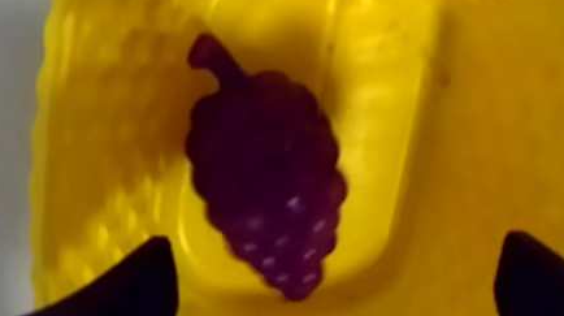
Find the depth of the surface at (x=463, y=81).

I'd estimate 9.5 in.

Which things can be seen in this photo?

A dark purple toy bunch of grapes, a yellow plastic basket or tray and two dark gripper fingers can be seen.

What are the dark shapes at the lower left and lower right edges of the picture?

They are the fingers of the gripper.

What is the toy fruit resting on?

The toy fruit is resting on a yellow plastic surface that looks like a basket or tray.

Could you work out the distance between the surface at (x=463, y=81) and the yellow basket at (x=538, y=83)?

Somewhere around 2.3 in.

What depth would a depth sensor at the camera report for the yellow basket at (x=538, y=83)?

Close to 7.2 in.

